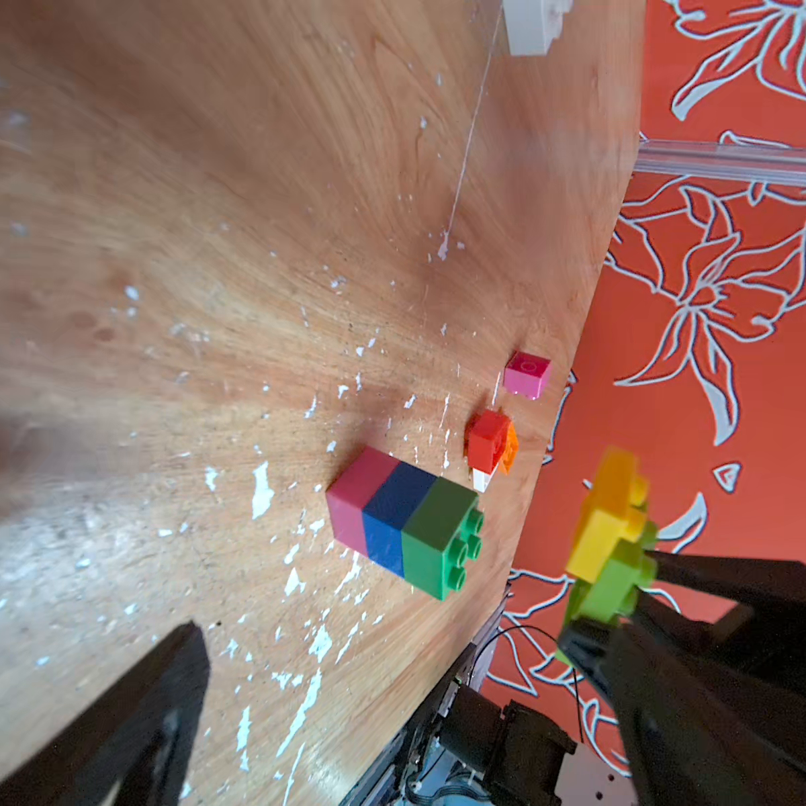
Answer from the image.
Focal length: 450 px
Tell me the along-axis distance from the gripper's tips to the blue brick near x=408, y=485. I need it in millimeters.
93 mm

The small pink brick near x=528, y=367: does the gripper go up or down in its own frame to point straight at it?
down

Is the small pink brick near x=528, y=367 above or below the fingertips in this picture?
above

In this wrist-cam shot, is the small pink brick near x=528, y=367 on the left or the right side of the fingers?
right

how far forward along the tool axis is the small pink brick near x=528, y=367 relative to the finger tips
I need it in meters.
0.287 m

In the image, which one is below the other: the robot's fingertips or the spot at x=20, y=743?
the spot at x=20, y=743

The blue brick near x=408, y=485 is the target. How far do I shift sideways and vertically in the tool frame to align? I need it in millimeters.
right: 2 mm, down: 33 mm

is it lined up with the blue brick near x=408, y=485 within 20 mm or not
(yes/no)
no

